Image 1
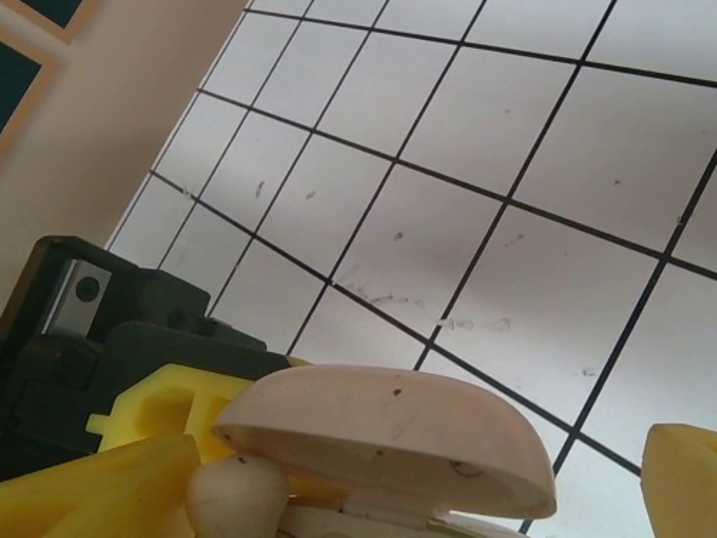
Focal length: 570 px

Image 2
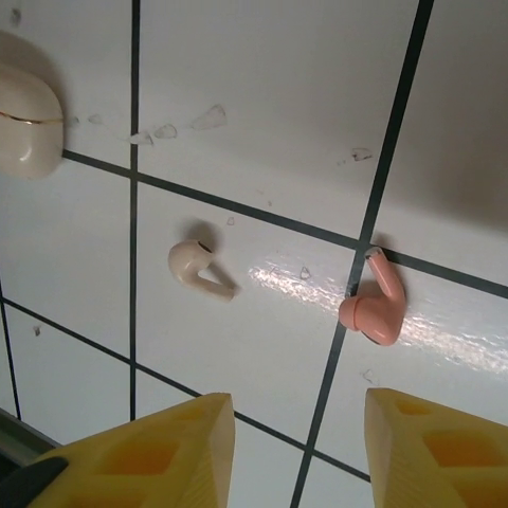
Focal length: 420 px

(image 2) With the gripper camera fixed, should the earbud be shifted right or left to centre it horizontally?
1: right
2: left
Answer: 2
